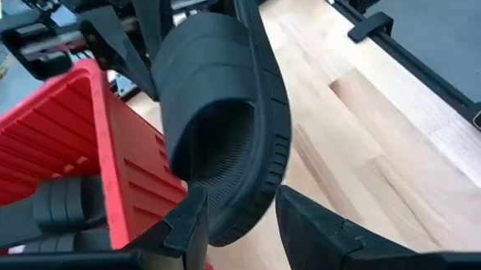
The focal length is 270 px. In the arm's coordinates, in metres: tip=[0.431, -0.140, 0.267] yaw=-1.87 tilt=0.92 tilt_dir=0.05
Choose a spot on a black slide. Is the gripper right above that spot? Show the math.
Black slide: at (214, 69)
Where the gripper would land: (254, 204)
Gap right in the picture: about -0.013 m
Gap up in the picture: about 0.071 m
Picture right, in the arm's axes = (cos(yaw), sin(yaw)) = (cos(-1.87), sin(-1.87)) = (-0.295, -0.956)
Picture up, in the arm's axes = (-sin(yaw), cos(yaw)) = (0.956, -0.295)
Move = gap right * picture right + gap up * picture up = -0.013 * (-0.295, -0.956) + 0.071 * (0.956, -0.295) = (0.072, -0.009) m
New position = tip + move = (0.431, -0.140) + (0.072, -0.009) = (0.503, -0.149) m
Distance to move = sqrt(0.072^2 + (-0.009)^2) = 0.073 m
Lined up (within 0.02 m)? 0.073 >= 0.02, so no
